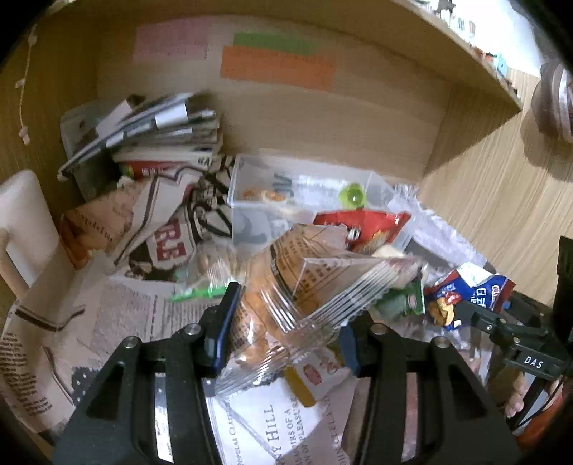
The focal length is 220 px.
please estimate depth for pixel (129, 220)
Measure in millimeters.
250 millimetres.
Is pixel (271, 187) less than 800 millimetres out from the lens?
Yes.
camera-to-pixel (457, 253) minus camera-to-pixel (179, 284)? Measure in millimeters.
140 millimetres.
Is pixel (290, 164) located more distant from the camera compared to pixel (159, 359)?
Yes.
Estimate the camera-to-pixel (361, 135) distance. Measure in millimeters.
415 millimetres.
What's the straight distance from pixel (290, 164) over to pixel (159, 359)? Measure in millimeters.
420 millimetres.
